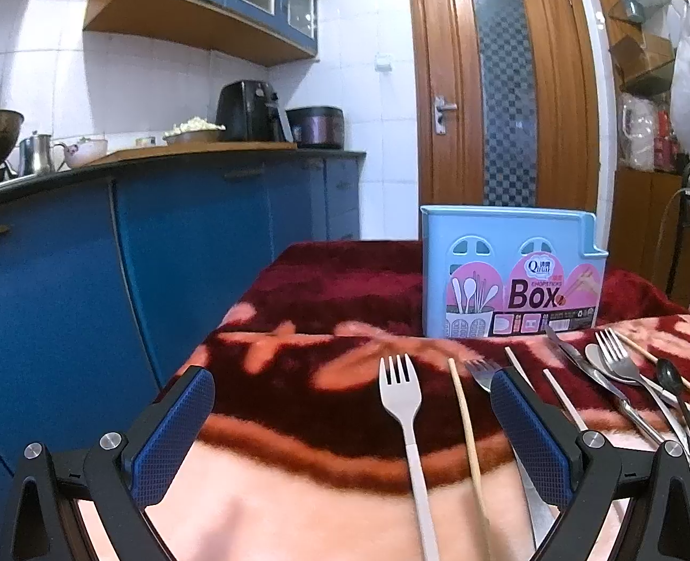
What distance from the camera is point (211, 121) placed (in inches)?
47.72

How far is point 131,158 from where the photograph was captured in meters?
0.438

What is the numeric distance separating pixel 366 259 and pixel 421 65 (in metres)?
1.250

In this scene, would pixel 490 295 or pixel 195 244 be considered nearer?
pixel 490 295

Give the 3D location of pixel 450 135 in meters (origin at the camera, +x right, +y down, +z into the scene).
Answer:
(0.470, -0.649, 1.322)

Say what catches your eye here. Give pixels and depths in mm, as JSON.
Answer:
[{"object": "white plastic fork", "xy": [405, 405], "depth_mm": 188}, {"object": "red-and-peach plush blanket", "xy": [309, 314], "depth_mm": 345}]

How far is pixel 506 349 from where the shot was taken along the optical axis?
0.235m

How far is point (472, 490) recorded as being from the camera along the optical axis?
131mm

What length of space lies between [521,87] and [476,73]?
0.700 ft

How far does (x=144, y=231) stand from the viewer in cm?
51.6

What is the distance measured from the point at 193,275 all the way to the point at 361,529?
63.8 cm

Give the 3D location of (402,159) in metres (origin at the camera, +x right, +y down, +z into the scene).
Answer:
(0.266, -0.560, 1.447)

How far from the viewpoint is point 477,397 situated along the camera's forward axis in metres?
0.194

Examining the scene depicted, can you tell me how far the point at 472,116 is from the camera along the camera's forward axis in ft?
4.133

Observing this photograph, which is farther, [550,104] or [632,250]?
[550,104]

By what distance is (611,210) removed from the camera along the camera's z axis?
40.92 inches

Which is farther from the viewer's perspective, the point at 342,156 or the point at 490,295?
the point at 342,156

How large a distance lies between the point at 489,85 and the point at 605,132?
0.590m
